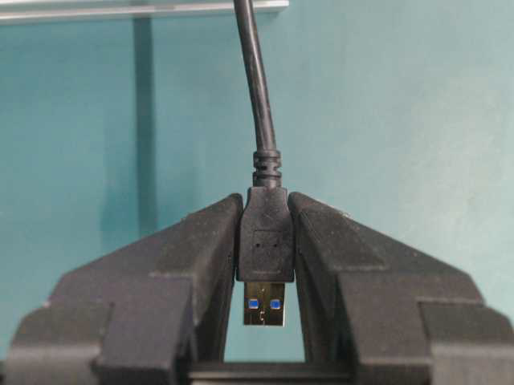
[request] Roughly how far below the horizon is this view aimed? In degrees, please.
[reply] Roughly 76°
